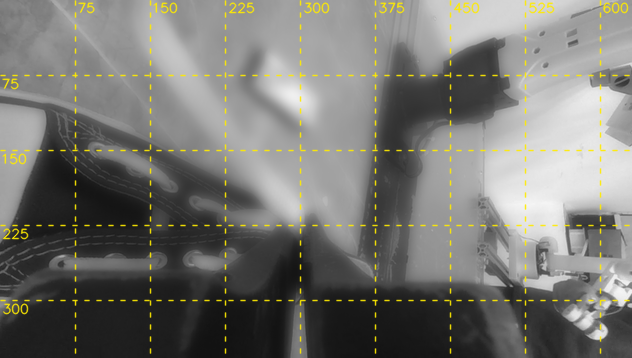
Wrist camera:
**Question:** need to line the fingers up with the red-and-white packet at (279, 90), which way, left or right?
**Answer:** left

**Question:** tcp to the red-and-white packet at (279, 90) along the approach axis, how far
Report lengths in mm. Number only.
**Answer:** 147

